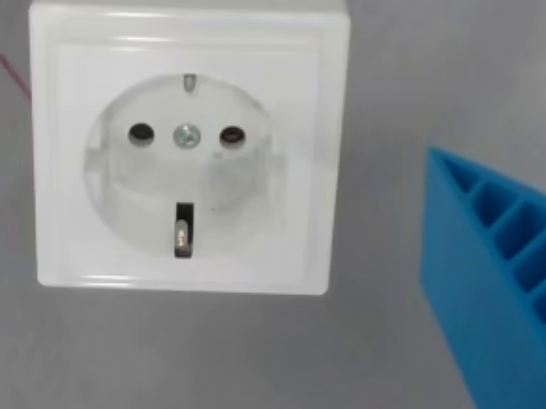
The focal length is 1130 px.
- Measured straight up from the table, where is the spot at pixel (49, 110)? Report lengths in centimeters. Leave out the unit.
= 4.9
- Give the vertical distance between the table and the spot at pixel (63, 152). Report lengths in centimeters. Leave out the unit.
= 4.9
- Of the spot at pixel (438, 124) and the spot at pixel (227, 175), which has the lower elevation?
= spot at pixel (438, 124)
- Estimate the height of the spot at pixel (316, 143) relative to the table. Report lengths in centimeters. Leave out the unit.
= 4.8
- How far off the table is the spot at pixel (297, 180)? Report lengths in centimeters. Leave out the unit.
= 5.0
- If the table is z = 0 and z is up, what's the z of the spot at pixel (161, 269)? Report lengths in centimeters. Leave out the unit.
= 5.0
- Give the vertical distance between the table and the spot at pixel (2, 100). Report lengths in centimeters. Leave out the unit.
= 0.0
